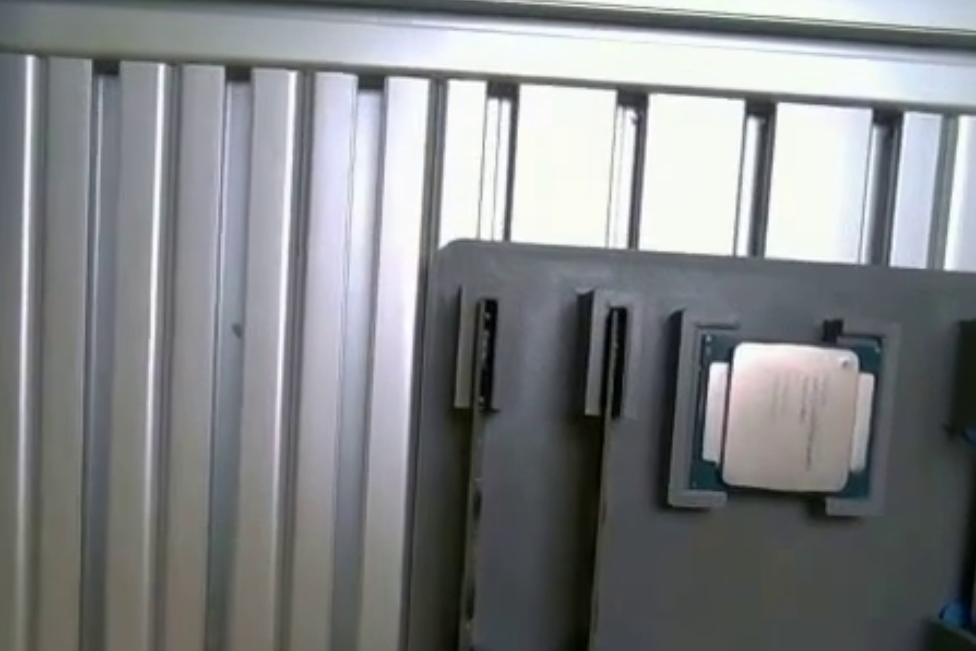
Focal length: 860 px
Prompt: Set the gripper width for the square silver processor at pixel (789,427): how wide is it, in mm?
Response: 43 mm

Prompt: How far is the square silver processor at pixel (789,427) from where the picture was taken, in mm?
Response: 247 mm

